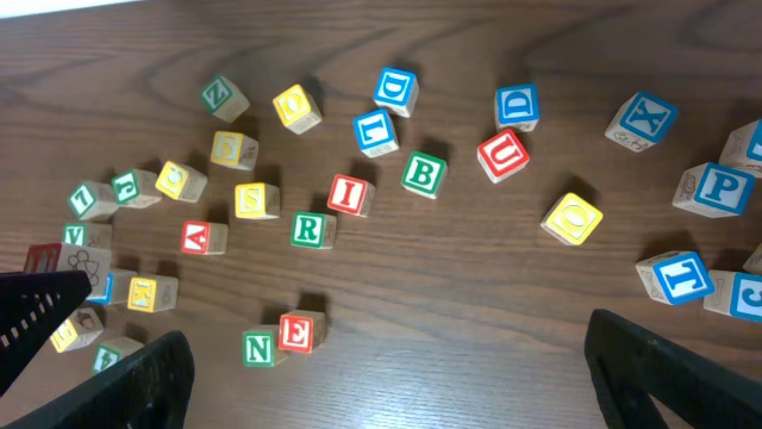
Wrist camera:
**For a straight-on approach to the yellow block @ [292, 101], what lateral and vertical repositioning does the gripper need first? Tell me briefly.**
Move 0.079 m left and 0.017 m up.

**Work out how far the yellow block @ [292, 101] is from the camera's viewpoint. Tell me briefly.**
I'd estimate 0.351 m.

**Is the cube @ [573, 219] less than 0.5 m from the gripper's fingertips? Answer yes or no.**
yes

